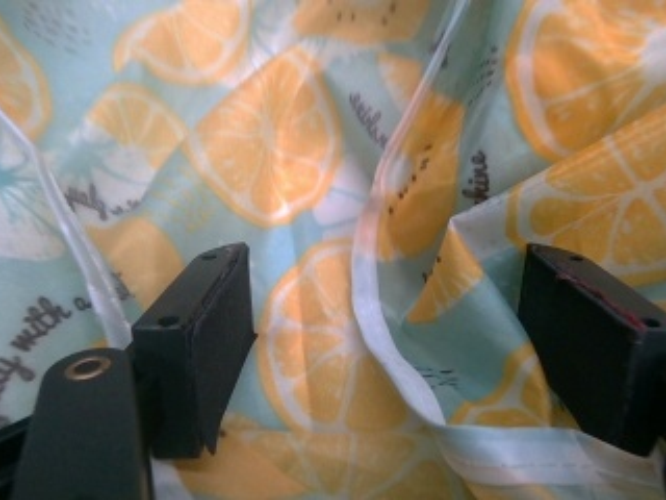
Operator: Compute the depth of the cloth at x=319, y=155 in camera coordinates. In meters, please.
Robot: 0.132 m
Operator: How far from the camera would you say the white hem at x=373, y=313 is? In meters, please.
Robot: 0.106 m
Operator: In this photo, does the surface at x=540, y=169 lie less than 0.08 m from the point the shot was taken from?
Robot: no
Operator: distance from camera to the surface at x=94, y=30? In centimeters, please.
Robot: 13.1 cm
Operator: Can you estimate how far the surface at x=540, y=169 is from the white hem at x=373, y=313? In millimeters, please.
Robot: 49 mm
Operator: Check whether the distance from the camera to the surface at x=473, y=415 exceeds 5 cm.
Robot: yes
